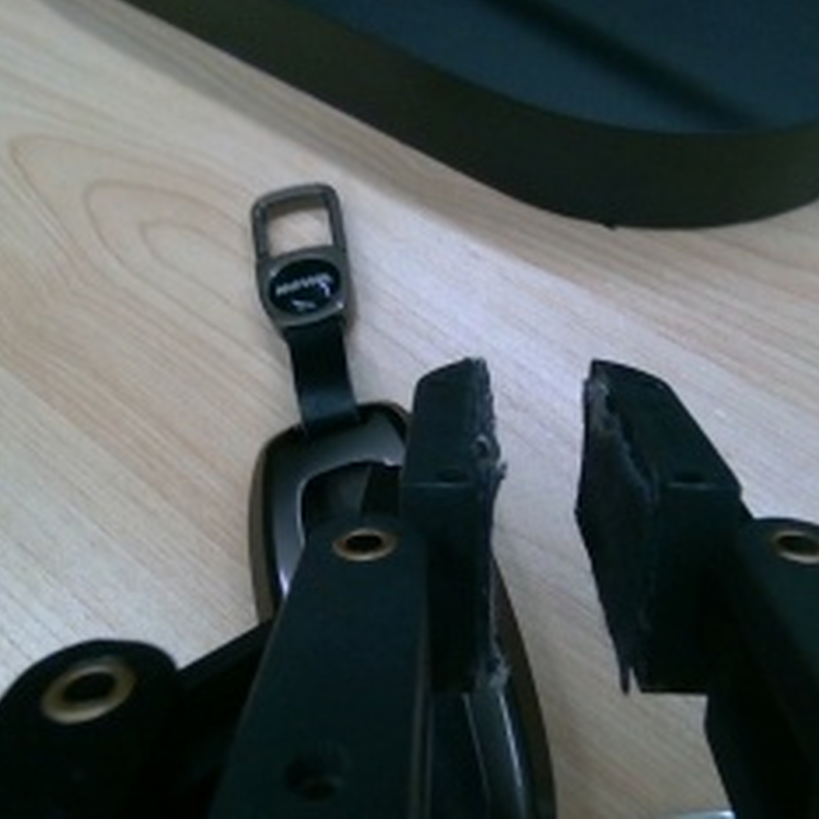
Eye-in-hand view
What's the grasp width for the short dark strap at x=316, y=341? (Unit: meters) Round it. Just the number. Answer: 0.01
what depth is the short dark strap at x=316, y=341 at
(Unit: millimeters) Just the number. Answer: 156
